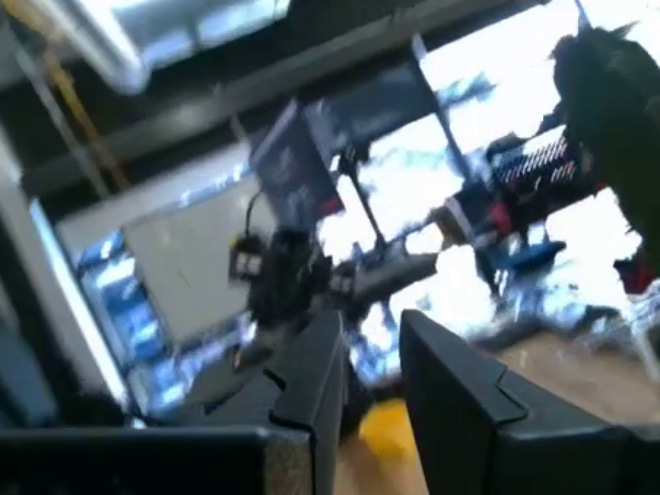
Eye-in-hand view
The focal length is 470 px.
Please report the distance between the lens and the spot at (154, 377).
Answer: 366.6 centimetres
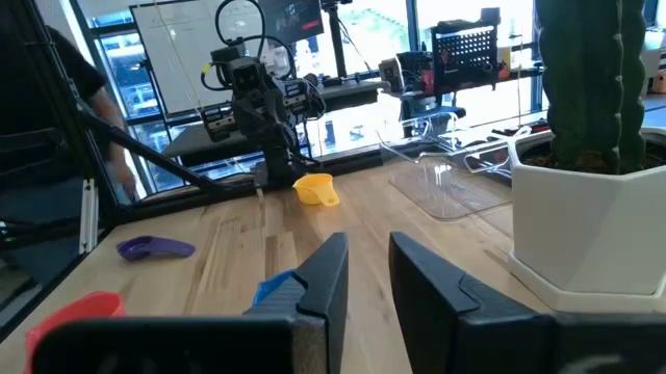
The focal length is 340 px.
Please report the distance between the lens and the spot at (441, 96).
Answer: 272.0 centimetres
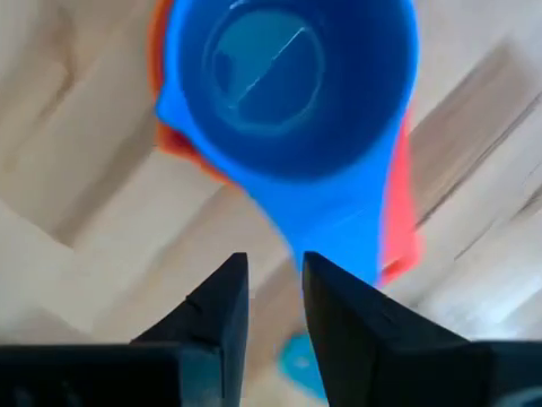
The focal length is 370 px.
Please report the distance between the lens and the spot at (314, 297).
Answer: 9.2 centimetres
